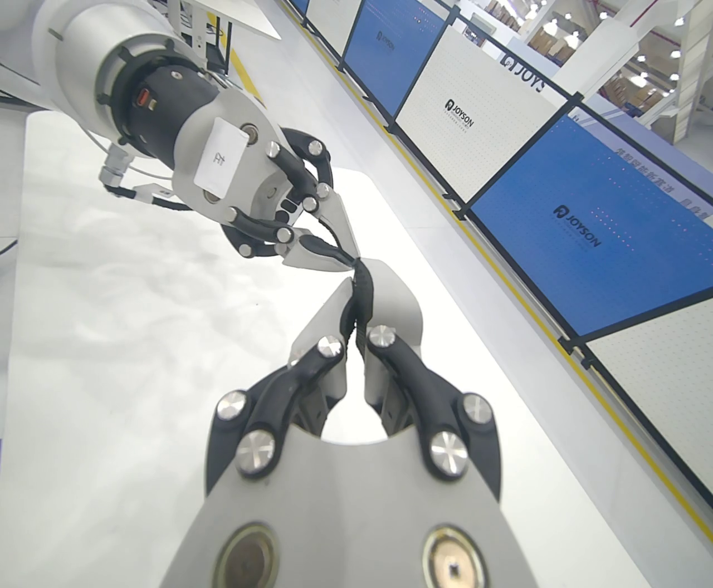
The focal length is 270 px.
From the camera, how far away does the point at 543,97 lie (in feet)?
6.188

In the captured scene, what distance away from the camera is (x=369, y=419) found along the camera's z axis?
0.304 m

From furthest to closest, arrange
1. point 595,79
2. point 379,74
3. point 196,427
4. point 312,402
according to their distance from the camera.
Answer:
point 379,74 > point 595,79 > point 196,427 > point 312,402

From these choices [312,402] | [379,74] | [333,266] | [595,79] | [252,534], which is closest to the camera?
[252,534]

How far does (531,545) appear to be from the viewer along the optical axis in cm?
30.8

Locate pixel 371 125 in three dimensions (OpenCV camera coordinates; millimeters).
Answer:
(104, -1660, 2689)

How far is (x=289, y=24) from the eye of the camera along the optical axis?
3266 millimetres

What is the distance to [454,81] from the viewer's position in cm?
233.8

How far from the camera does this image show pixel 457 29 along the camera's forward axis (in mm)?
2270

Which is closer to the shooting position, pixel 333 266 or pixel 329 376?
pixel 329 376

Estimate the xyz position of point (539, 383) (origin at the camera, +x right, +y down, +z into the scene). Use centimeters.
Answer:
(111.1, 65.0, 157.2)

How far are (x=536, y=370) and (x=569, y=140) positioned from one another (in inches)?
64.50

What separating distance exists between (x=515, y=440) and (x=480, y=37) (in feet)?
9.981

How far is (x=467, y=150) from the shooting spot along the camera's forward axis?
2.341 meters

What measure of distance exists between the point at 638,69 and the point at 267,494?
4.410 metres

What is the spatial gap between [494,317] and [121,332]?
1924 millimetres

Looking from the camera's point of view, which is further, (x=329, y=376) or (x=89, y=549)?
(x=89, y=549)

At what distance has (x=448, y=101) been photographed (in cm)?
240.7

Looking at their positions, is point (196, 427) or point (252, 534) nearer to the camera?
point (252, 534)

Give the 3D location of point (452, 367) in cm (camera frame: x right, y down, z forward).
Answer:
(15.1, 14.4, 41.7)

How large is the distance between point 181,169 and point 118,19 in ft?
0.245

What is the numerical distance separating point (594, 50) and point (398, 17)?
1.902 m

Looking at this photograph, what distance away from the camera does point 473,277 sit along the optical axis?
76.09 inches
